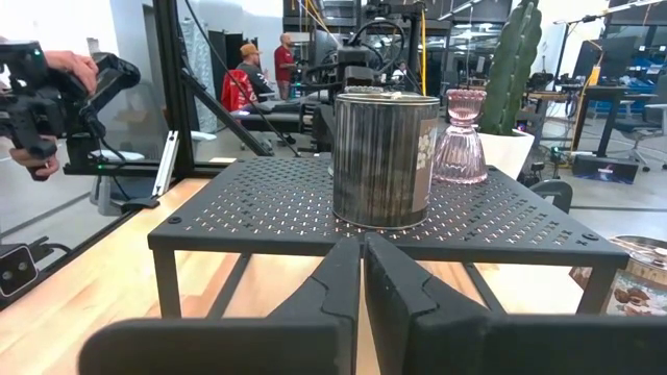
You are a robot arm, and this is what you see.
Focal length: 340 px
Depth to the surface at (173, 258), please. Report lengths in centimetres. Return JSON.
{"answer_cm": 24.0}
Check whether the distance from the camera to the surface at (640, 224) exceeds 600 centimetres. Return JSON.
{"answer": false}
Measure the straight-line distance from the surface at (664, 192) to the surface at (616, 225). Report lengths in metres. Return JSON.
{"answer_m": 1.387}
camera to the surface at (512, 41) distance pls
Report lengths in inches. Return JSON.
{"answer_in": 21.6}
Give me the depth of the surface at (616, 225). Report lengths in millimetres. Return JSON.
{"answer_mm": 2679}
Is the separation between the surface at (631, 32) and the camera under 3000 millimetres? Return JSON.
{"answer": false}
